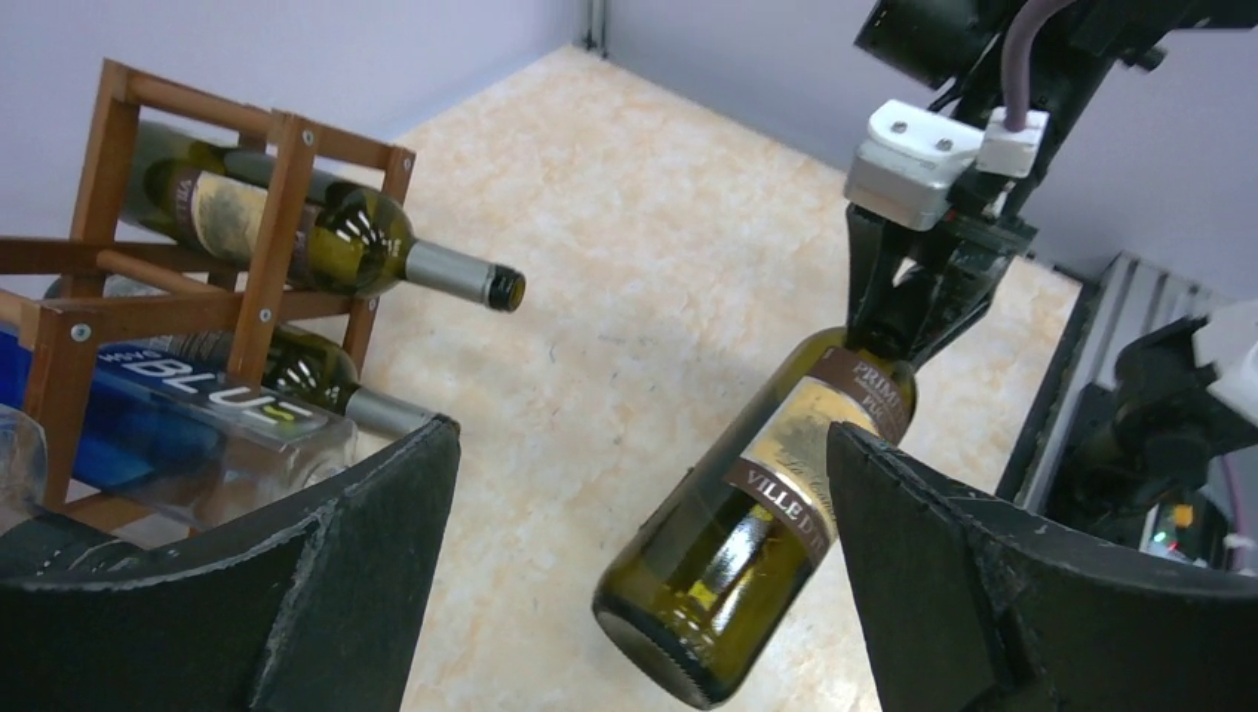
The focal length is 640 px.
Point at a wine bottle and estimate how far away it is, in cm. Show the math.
Location: (202, 445)
Opposite edges: (182, 521), (233, 380)
Size in pixels = sqrt((233 - 182)^2 + (521 - 380)^2) = 150 px
Physical size ≈ 7.5 cm
Distance = focal length * physical size / size in pixels = 640 * 7.5 / 150 = 32.0 cm
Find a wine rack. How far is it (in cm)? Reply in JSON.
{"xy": [85, 319], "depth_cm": 26.9}
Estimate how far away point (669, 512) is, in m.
0.287
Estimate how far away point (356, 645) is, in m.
0.097
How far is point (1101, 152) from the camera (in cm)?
64.9
